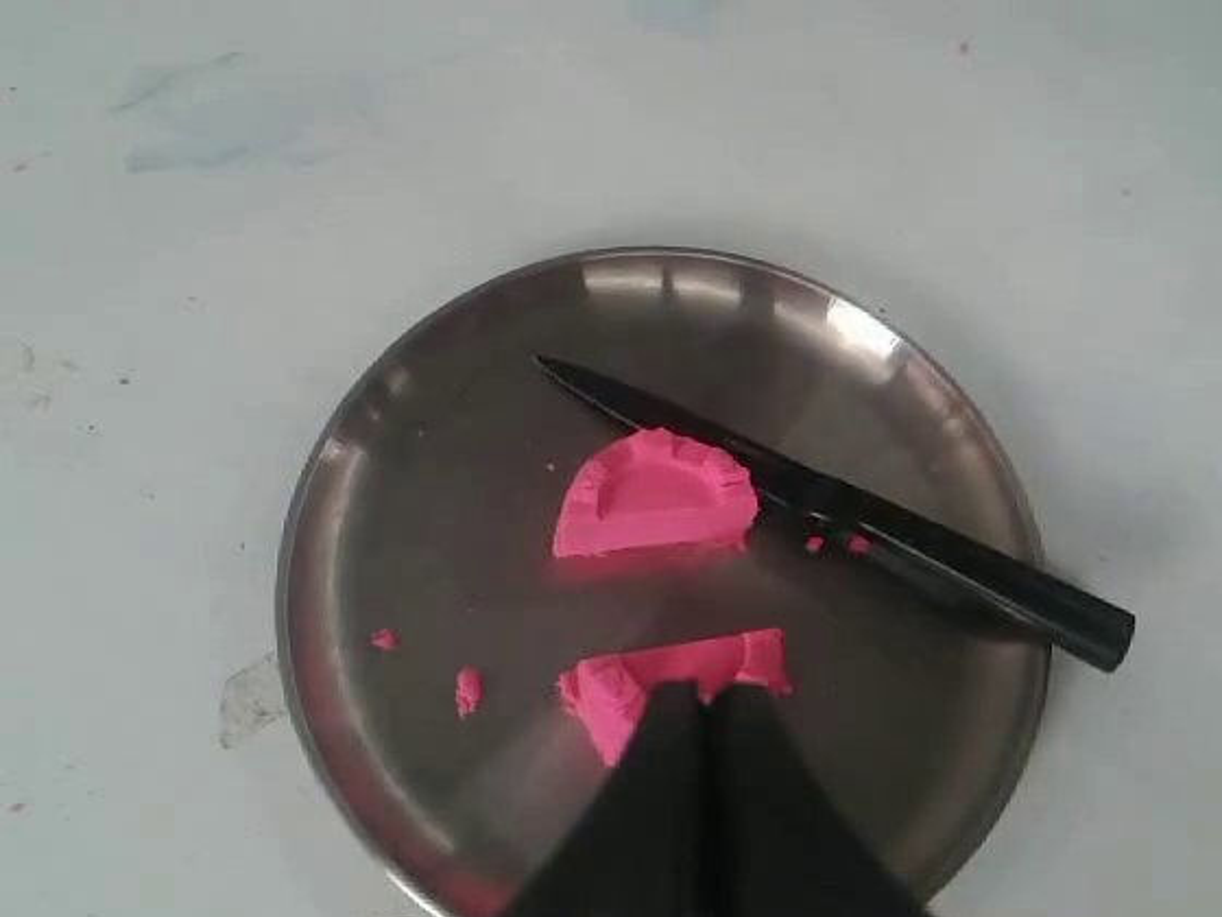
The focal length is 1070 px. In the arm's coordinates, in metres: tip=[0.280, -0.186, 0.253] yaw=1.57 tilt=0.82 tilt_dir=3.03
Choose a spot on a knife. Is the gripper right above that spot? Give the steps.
Knife: at (924, 551)
Going straight down, the gripper lands at: (613, 914)
Offset right in the image ≈ 0.104 m
Offset up in the image ≈ 0.117 m
Image right, in the arm's axes = (cos(yaw), sin(yaw)) = (cos(1.57), sin(1.57)) = (0.001, 1.000)
Image up, in the arm's axes = (-sin(yaw), cos(yaw)) = (-1.000, 0.001)
Move = offset right × image right + offset up × image up = 0.104 × (0.001, 1.000) + 0.117 × (-1.000, 0.001) = (-0.117, 0.104) m
Goal = tip + move = (0.280, -0.186) + (-0.117, 0.104) = (0.163, -0.082) m
Distance to move = √((-0.117)² + 0.104²) = 0.157 m
Lined up (within 0.02 m)? 0.157 ≥ 0.02, so no
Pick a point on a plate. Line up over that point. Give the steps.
Plate: at (444, 463)
Going straight down, the gripper lands at: (613, 914)
Offset right in the image ≈ -0.067 m
Offset up in the image ≈ 0.147 m
Image right, in the arm's axes = (cos(yaw), sin(yaw)) = (cos(1.57), sin(1.57)) = (0.001, 1.000)
Image up, in the arm's axes = (-sin(yaw), cos(yaw)) = (-1.000, 0.001)
Move = offset right × image right + offset up × image up = -0.067 × (0.001, 1.000) + 0.147 × (-1.000, 0.001) = (-0.147, -0.067) m
Goal = tip + move = (0.280, -0.186) + (-0.147, -0.067) = (0.133, -0.253) m
Distance to move = √((-0.147)² + (-0.067)²) = 0.162 m
Lined up already (within 0.02 m)? 0.162 ≥ 0.02, so no
